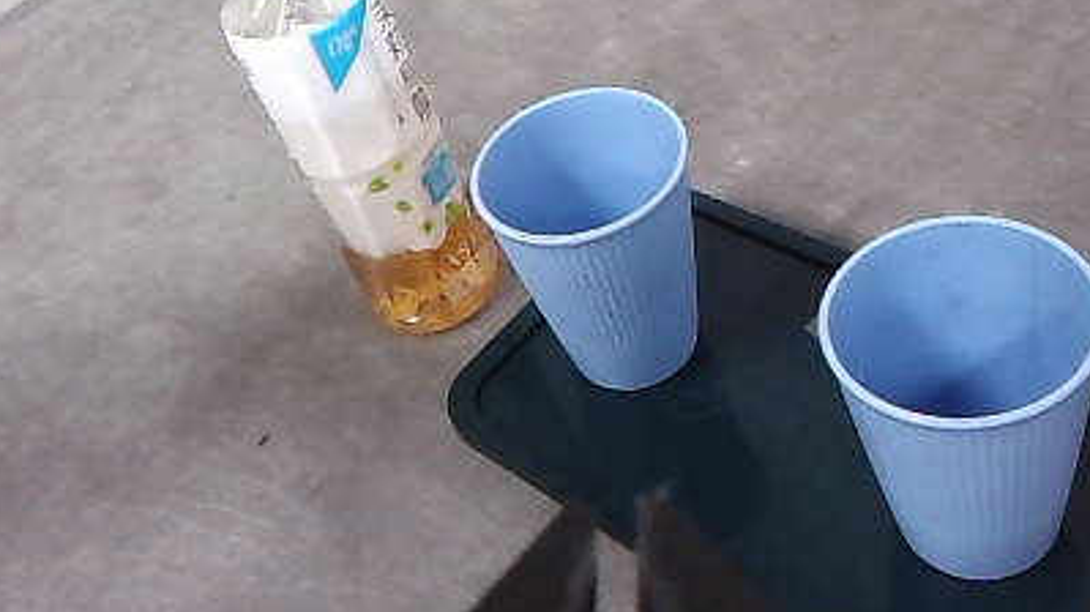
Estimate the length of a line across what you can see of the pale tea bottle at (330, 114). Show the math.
True size ≈ 5.7 cm
Endpoints: (283, 138), (413, 73)
Apparent size = √((413 − 283)² + (138 − 73)²) = 145 px
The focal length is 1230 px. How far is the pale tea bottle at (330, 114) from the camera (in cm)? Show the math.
Distance = focal length × true size ÷ apparent size = 1230 × 5.7 ÷ 145 = 48.4 cm
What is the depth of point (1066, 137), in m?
0.557
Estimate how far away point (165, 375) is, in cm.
58.6
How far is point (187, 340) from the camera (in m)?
0.601
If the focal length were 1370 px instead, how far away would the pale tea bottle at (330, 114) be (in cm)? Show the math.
Distance = focal length × true size ÷ apparent size = 1370 × 5.7 ÷ 145 = 53.9 cm
